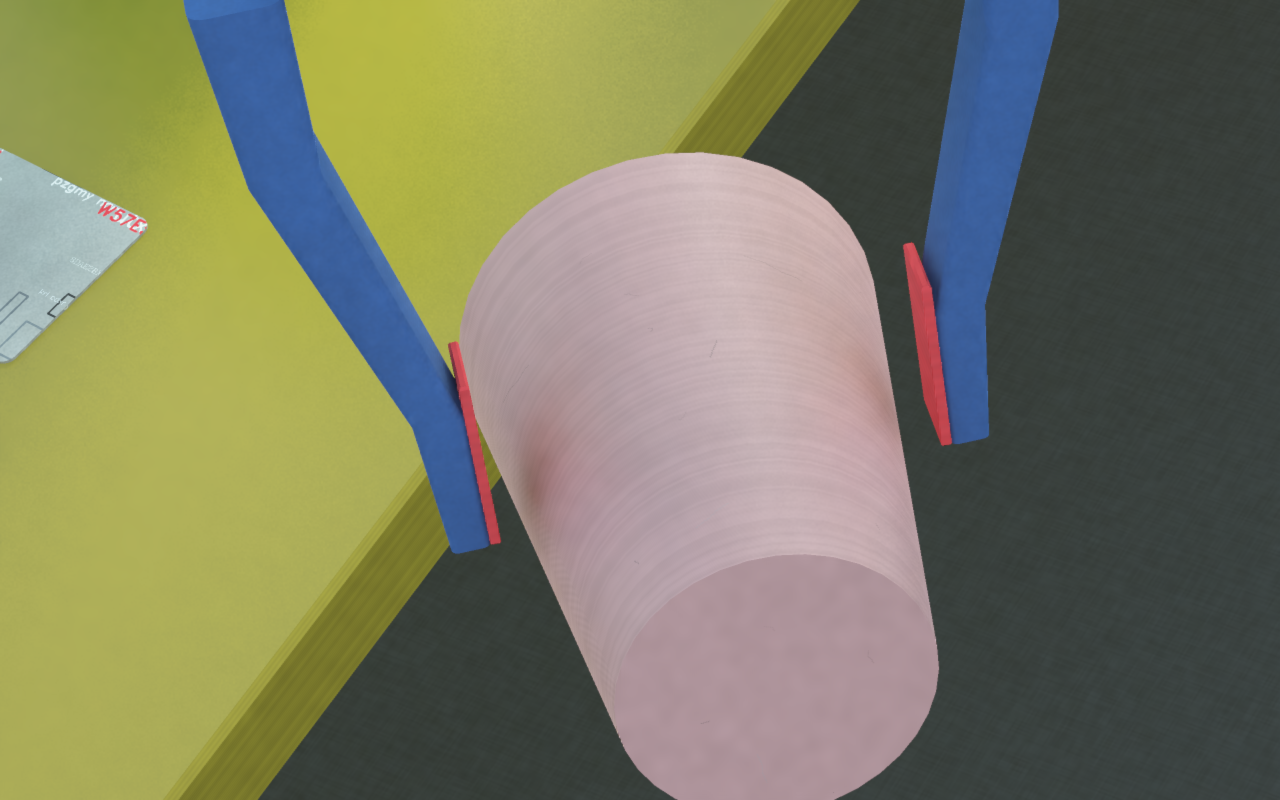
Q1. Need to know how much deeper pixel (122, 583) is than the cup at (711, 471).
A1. 35.4cm.

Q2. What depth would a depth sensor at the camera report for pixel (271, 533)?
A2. 105.8cm.

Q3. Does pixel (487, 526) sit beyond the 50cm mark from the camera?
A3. Yes.

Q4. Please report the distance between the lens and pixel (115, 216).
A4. 113.5cm.

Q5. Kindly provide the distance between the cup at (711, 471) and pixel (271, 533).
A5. 37.0cm.

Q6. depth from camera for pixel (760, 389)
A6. 71.5cm.

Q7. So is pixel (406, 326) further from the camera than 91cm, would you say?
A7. No.

